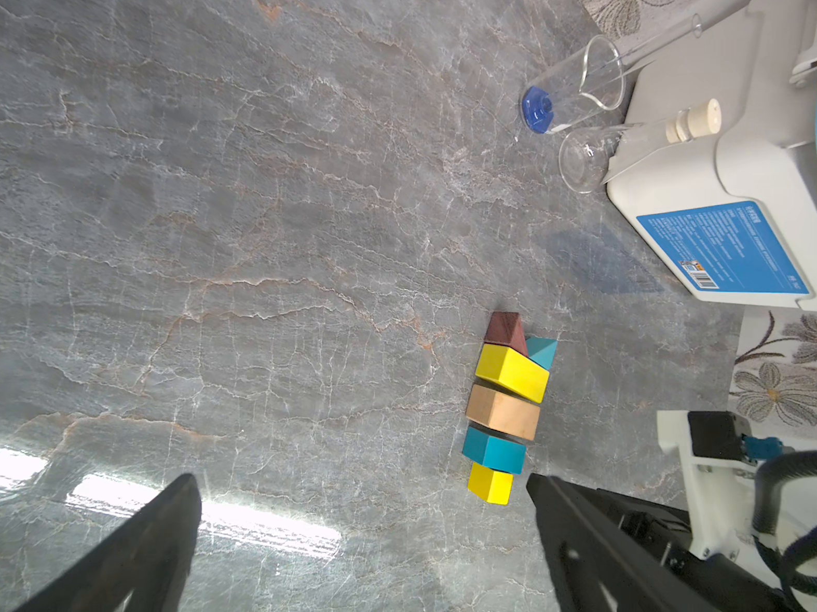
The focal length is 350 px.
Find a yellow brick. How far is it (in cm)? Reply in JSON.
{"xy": [505, 366], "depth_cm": 29.7}
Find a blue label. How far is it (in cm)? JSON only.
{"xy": [720, 241], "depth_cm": 38.8}
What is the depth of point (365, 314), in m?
0.269
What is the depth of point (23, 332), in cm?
17.9
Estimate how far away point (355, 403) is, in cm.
26.5
